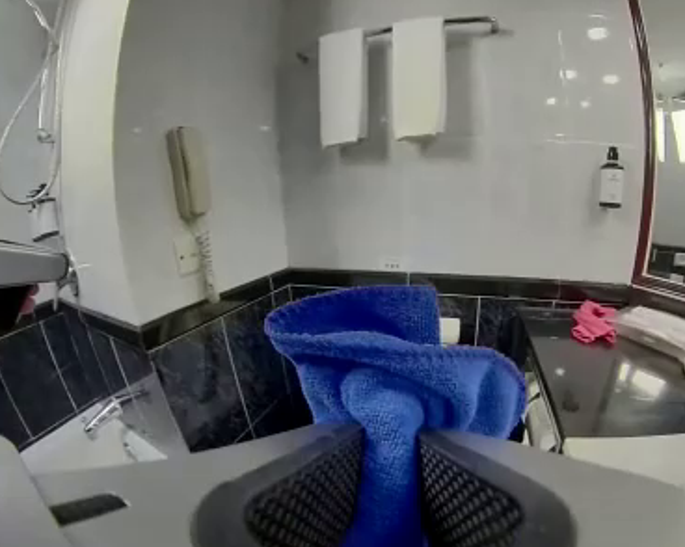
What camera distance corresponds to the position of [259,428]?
92.2 cm

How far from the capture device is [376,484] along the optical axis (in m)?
0.090

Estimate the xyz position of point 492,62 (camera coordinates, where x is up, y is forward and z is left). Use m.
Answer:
(0.606, 0.615, -0.395)

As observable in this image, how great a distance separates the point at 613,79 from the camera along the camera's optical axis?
1.537 feet

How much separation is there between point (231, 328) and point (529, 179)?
95.8cm

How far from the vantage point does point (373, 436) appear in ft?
0.306

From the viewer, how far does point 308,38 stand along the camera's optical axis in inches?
32.53

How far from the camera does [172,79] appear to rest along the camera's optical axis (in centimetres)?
57.5

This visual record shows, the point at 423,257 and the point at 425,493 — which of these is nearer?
the point at 425,493

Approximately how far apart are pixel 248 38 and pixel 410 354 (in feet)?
3.527

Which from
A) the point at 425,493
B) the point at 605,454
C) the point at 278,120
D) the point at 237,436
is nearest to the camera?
the point at 425,493

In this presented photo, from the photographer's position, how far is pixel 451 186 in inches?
29.64

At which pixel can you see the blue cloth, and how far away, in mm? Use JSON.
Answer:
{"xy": [388, 358], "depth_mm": 97}

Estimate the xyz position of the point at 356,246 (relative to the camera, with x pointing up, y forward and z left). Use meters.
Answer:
(0.089, 0.928, -0.045)

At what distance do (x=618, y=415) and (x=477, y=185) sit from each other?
2.143ft

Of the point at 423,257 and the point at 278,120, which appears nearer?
the point at 423,257

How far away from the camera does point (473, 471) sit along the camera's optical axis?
0.204ft

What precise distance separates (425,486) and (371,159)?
86.9cm
